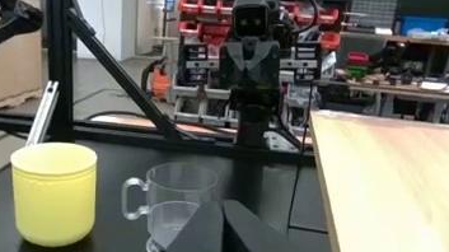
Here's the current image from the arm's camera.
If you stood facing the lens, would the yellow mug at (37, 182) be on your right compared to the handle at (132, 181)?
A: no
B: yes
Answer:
B
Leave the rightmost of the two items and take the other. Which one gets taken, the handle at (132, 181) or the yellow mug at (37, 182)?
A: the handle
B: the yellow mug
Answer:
B
